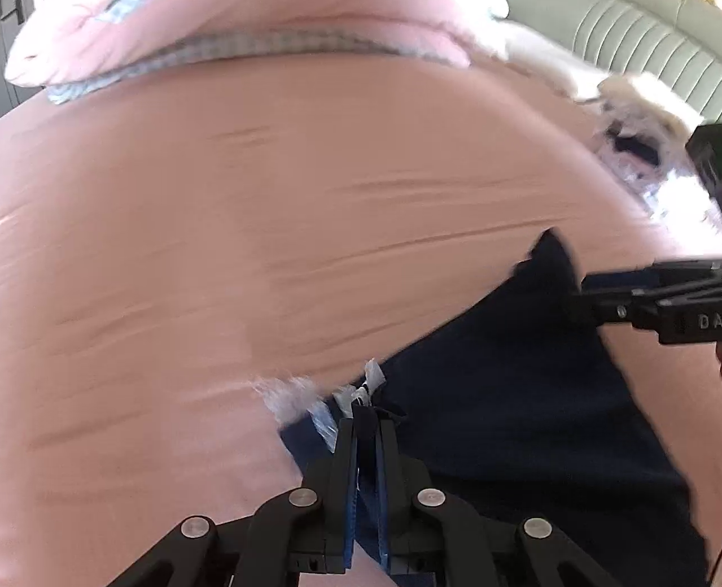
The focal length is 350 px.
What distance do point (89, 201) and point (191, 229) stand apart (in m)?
0.116

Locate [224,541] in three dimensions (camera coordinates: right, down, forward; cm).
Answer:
(-3.1, 5.4, 5.8)

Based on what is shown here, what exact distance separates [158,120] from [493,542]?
406mm

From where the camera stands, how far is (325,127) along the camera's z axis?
0.277m

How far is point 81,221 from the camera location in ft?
0.636

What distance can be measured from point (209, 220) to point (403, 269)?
4.88 inches

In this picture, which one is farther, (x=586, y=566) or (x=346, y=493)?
(x=346, y=493)

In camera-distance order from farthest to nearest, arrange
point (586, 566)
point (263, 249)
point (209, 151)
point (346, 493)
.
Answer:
point (209, 151) > point (263, 249) > point (346, 493) > point (586, 566)

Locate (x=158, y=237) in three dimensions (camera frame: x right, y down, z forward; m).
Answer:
(-0.127, -0.039, 0.191)

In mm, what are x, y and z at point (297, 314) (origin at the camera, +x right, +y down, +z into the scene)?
(-32, 10, 175)

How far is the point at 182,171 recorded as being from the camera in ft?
0.751

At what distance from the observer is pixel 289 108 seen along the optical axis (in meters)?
0.298

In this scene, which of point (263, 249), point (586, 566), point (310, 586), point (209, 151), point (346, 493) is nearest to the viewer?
point (586, 566)

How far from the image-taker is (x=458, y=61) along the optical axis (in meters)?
0.486

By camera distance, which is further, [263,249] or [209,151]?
[209,151]

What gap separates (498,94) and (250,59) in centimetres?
36.0

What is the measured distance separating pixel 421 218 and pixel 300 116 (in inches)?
6.35

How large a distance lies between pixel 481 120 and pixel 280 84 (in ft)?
0.741

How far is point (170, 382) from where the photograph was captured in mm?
144

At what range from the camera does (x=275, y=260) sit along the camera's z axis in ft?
0.627

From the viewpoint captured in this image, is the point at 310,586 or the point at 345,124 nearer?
the point at 310,586

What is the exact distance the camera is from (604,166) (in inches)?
13.53

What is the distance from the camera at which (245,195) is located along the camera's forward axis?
21.8 centimetres
